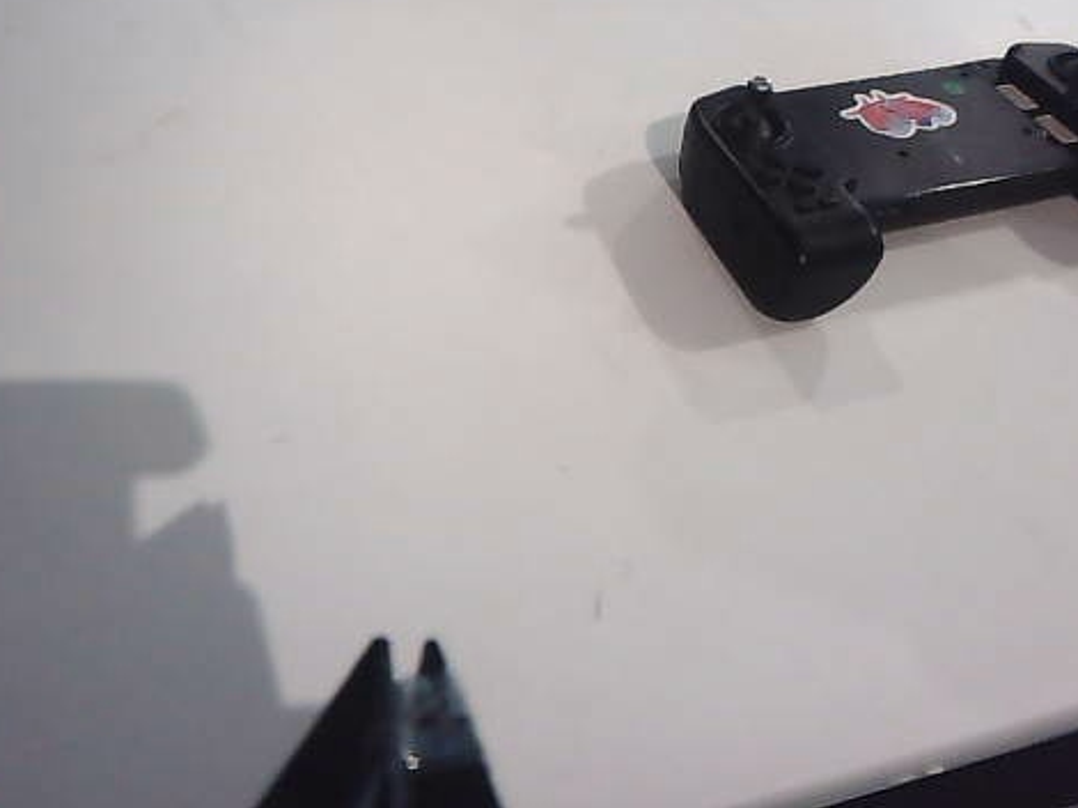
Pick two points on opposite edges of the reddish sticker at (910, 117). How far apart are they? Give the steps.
Actual span ≈ 4.2 cm
Endpoints: (851, 105), (950, 125)
Span in pixels = √((950 − 851)² + (125 − 105)²) = 101 px
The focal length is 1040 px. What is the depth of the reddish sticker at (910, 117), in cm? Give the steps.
Depth = focal length × actual span ÷ span in pixels = 1040 × 4.2 ÷ 101 = 43.2 cm
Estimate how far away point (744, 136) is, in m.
0.420
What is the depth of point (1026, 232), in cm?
44.9
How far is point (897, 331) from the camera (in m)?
0.401
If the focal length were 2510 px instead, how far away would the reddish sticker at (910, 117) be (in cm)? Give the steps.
Depth = focal length × actual span ÷ span in pixels = 2510 × 4.2 ÷ 101 = 104.4 cm
